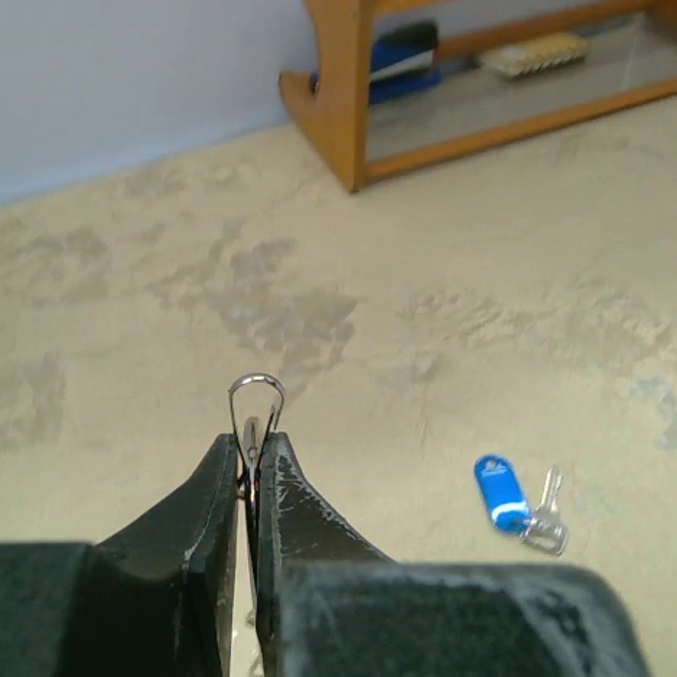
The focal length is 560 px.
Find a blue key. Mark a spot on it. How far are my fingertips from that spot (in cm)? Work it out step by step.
Where the fingertips would meet: pixel (254, 446), depth ≈ 14.8 cm
Blue key: pixel (504, 498), depth ≈ 31.9 cm
Forward = object depth - fingertip depth = 31.9 - 14.8 = 17.1 cm
Right of the fingertips ≈ 13.3 cm
Down from the fingertips ≈ 5.9 cm
Straight-line distance = sqrt(forward^2 + right^2 + down^2) = sqrt(17.1^2 + 13.3^2 + 5.9^2) = 22.5 cm
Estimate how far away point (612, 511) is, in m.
0.315
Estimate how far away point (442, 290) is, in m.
0.430
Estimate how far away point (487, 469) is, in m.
0.335
